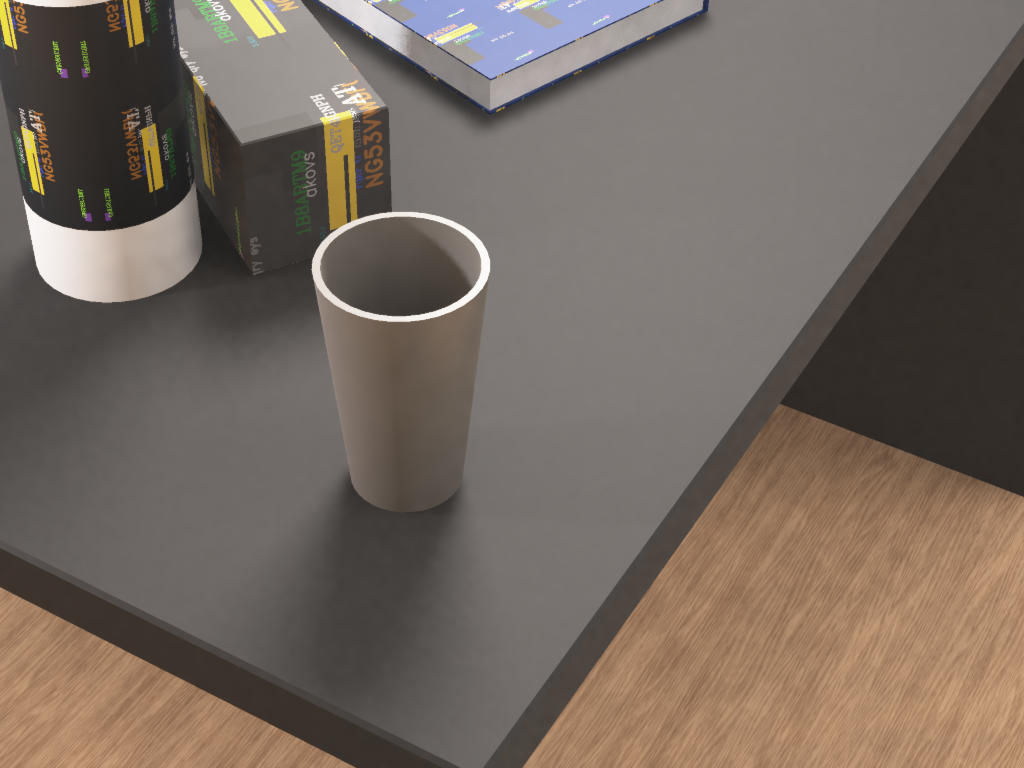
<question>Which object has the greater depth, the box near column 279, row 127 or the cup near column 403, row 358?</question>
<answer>The box.</answer>
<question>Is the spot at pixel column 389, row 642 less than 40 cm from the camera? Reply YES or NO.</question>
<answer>NO.</answer>
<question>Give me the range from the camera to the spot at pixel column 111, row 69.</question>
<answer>Approximately 74.4 cm.</answer>
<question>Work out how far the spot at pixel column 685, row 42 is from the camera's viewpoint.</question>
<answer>Approximately 99.5 cm.</answer>
